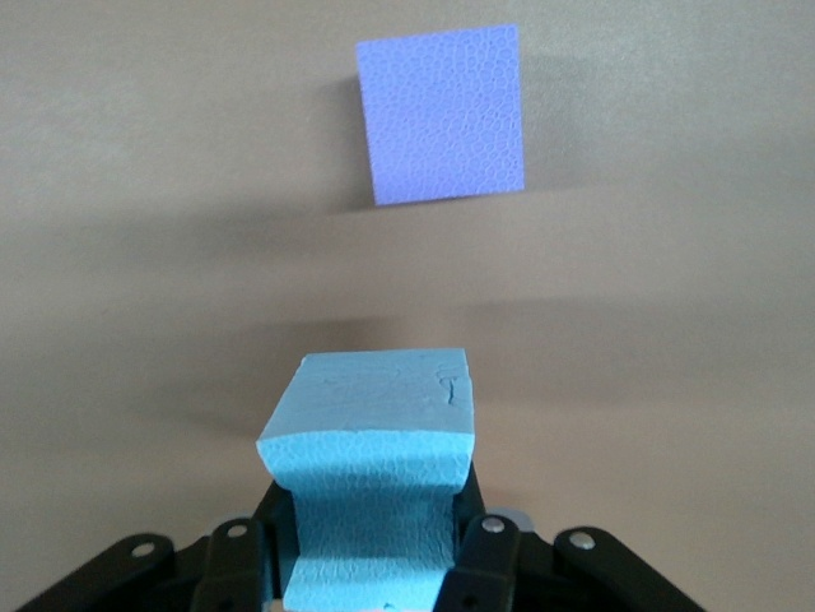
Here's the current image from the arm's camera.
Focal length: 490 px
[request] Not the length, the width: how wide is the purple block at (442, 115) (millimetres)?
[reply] 57 mm.
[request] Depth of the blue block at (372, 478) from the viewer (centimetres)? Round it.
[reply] 14 cm.
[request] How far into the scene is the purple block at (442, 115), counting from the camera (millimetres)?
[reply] 177 mm.
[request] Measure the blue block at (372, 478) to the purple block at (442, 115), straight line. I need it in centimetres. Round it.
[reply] 13 cm.
